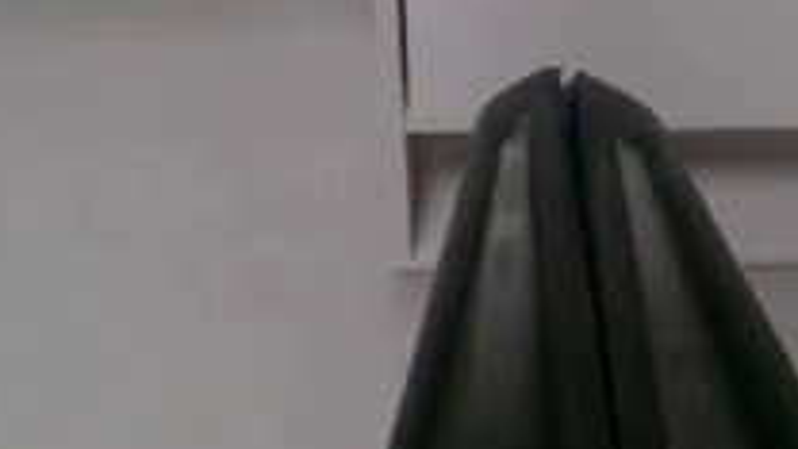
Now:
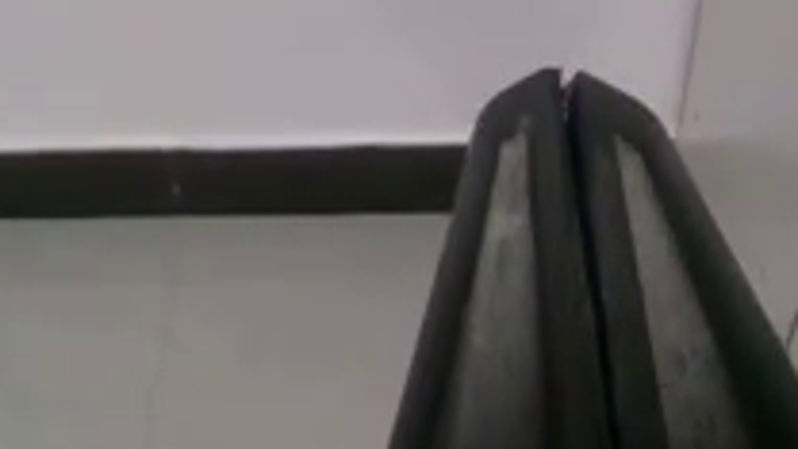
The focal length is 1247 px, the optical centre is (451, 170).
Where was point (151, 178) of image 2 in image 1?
out of view
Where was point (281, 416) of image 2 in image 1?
out of view
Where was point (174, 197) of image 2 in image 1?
out of view
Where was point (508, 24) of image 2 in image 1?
out of view
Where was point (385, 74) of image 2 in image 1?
out of view
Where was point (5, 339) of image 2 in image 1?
out of view
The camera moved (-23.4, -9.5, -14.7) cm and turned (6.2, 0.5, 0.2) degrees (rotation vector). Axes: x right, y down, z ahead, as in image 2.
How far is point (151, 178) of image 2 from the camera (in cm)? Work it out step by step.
Match in image 1: out of view, so can't triangulate
Depth by eye: about 99.9 cm
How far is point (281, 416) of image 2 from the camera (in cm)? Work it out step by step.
Match in image 1: out of view, so can't triangulate
Depth by eye: about 92.2 cm
